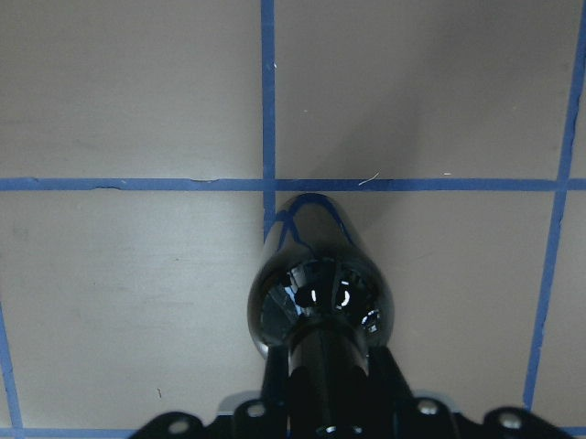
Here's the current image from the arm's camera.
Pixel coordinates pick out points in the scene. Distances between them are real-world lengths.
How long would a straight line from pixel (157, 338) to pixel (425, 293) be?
It comes to 24.0 centimetres.
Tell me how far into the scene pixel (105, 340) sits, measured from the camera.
The camera is 37.9 centimetres from pixel (105, 340).
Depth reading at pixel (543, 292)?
The depth is 37.0 centimetres.
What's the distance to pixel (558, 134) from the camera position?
Close to 33.8 centimetres.
